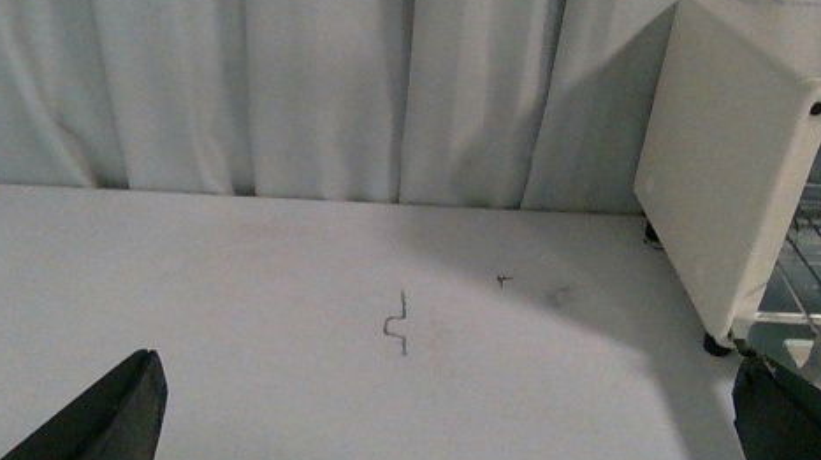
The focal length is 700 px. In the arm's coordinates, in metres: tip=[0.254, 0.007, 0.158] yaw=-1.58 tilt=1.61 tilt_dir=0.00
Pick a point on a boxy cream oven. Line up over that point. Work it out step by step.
Boxy cream oven: at (784, 185)
Where the gripper would land: below the picture
Error right in the picture ~ 0.225 m
Error up in the picture ~ 0.269 m
Picture right, in the arm's axes = (cos(yaw), sin(yaw)) = (cos(-1.58), sin(-1.58)) = (-0.009, -1.000)
Picture up, in the arm's axes = (-sin(yaw), cos(yaw)) = (1.000, -0.009)
Move = error right * picture right + error up * picture up = 0.225 * (-0.009, -1.000) + 0.269 * (1.000, -0.009) = (0.267, -0.227) m
New position = tip + move = (0.254, 0.007) + (0.267, -0.227) = (0.521, -0.220) m
Length of the move = sqrt(0.267**2 + (-0.227)**2) = 0.350 m
Lined up to begin with (within 0.02 m)? 0.350 >= 0.02, so no
